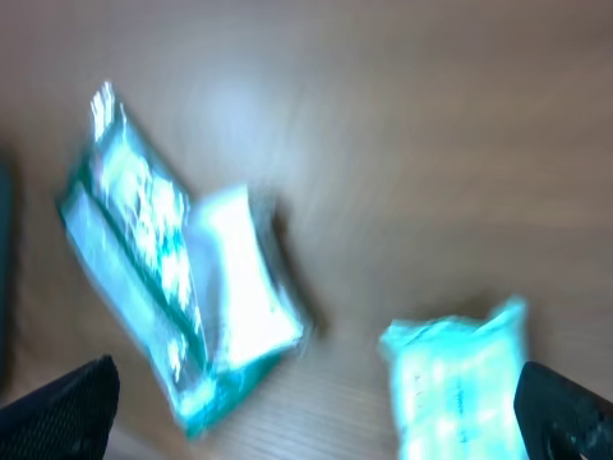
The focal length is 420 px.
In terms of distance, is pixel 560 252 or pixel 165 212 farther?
pixel 165 212

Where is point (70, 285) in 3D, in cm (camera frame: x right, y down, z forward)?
(-24.5, 5.8, 43.5)

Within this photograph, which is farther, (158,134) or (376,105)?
(158,134)

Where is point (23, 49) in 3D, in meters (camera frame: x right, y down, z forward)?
(-0.320, -0.205, 0.472)

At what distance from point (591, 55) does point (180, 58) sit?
1.020 feet

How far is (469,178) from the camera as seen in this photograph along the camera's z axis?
25.8cm

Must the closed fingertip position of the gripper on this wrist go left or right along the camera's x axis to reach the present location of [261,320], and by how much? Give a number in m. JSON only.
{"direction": "left", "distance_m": 0.034}

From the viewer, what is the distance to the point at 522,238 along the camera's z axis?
0.803 feet

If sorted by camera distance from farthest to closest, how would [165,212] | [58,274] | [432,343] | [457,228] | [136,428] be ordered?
1. [58,274]
2. [136,428]
3. [165,212]
4. [457,228]
5. [432,343]

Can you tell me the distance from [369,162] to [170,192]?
0.571 ft

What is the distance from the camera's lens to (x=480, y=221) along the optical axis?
0.256 meters

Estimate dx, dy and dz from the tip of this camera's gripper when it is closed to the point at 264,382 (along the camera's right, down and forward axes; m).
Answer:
(-0.035, 0.086, 0.233)

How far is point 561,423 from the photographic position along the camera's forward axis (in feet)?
0.250

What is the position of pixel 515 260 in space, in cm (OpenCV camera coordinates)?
(12.7, 1.8, 24.7)

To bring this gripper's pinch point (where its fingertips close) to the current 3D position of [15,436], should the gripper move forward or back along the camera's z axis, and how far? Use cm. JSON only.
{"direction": "back", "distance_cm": 2.9}

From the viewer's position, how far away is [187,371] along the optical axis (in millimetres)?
343

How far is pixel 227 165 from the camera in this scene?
34.3 cm

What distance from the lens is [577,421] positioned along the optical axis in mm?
71

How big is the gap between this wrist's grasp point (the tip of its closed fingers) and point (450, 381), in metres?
0.164

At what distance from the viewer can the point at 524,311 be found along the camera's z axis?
0.802 feet

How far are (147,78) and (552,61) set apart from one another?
12.96 inches

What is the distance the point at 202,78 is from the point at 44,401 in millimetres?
328

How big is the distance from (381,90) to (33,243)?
41.1cm

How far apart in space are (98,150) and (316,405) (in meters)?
0.303

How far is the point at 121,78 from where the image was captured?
0.401 meters

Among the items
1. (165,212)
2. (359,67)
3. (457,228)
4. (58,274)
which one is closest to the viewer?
(457,228)

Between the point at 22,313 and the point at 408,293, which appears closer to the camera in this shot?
the point at 408,293
